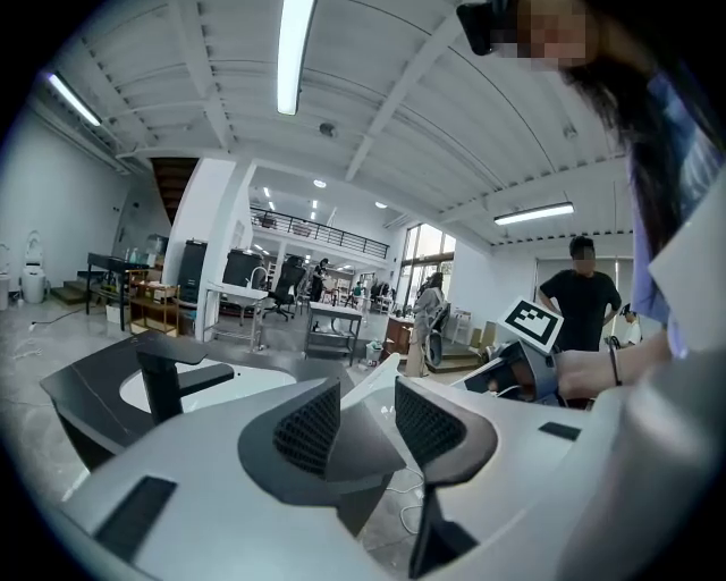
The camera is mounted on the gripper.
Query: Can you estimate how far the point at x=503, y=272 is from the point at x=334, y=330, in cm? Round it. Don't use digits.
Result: three hundred ninety-nine centimetres
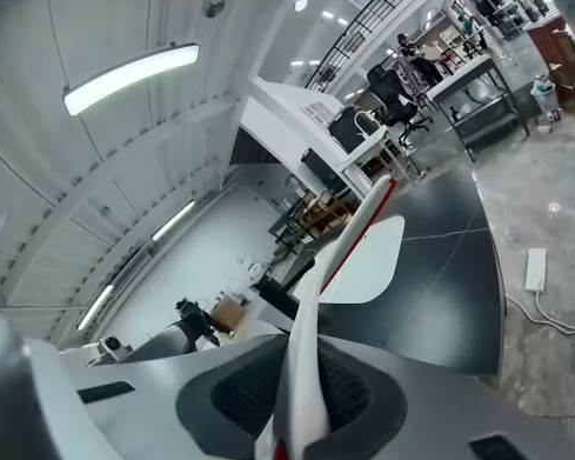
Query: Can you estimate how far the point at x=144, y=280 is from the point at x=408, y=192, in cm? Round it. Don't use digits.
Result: five hundred forty-four centimetres
